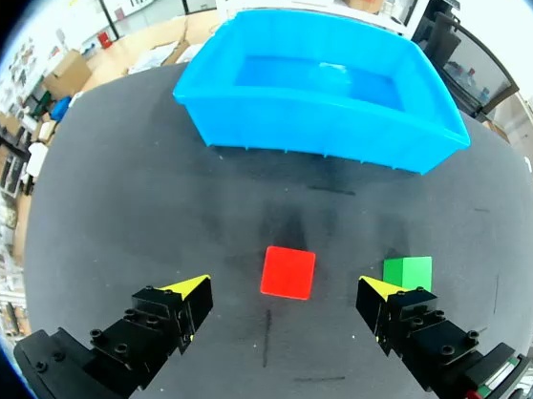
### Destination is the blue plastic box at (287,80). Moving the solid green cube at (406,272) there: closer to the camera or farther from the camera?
Farther.

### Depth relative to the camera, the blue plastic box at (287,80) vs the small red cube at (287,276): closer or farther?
Farther.

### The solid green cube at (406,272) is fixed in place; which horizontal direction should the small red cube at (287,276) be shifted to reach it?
Right.

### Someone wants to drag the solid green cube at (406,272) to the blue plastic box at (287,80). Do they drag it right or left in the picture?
Left.

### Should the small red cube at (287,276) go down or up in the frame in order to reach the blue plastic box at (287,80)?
Up.

